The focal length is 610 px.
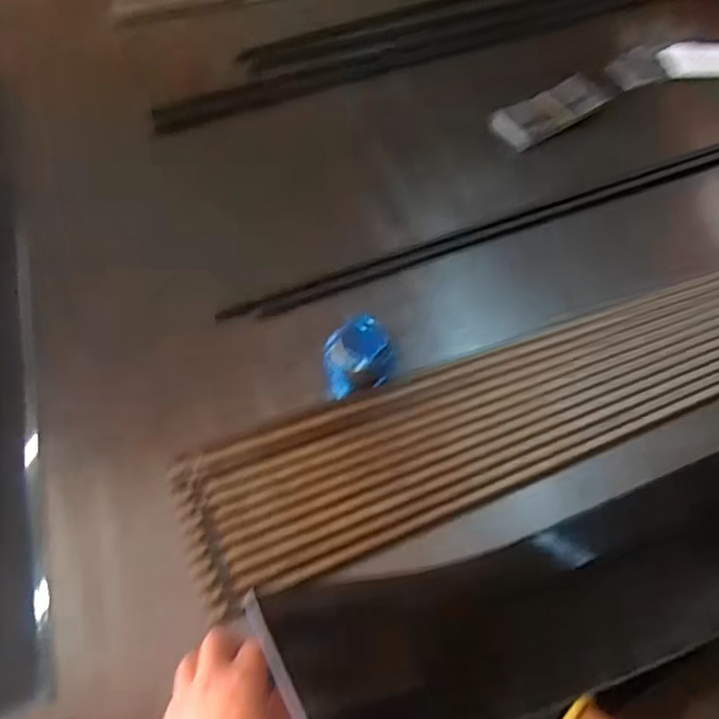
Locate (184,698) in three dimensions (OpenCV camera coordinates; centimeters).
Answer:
(-12.1, 23.5, 42.4)

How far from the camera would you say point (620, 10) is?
108.8 centimetres

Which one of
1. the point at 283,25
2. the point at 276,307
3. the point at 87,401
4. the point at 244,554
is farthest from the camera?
the point at 283,25

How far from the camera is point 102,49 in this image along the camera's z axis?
1.008 metres

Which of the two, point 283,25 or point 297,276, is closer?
point 297,276

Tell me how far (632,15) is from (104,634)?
4.022ft

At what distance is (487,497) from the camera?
0.587 metres

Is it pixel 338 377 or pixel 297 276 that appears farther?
pixel 297 276

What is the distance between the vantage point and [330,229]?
775mm

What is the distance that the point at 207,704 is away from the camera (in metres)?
0.401

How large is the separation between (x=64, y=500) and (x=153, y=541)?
0.292 feet

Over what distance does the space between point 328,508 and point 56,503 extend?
0.815ft

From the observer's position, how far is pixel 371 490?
569 mm

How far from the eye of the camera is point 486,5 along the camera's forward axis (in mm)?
1145

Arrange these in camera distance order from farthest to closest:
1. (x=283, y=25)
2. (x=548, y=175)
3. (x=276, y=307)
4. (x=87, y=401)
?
(x=283, y=25)
(x=548, y=175)
(x=276, y=307)
(x=87, y=401)

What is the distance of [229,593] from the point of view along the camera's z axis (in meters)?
0.517

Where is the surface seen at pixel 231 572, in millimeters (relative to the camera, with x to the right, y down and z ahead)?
(-110, 183, 526)

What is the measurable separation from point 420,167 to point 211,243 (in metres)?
0.301

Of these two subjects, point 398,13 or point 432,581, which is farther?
point 398,13

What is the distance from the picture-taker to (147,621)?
55.2 cm

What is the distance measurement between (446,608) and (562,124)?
0.686m

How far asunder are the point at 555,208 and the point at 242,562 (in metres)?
0.601

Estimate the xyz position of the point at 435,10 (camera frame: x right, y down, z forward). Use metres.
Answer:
(0.142, -0.649, 1.135)
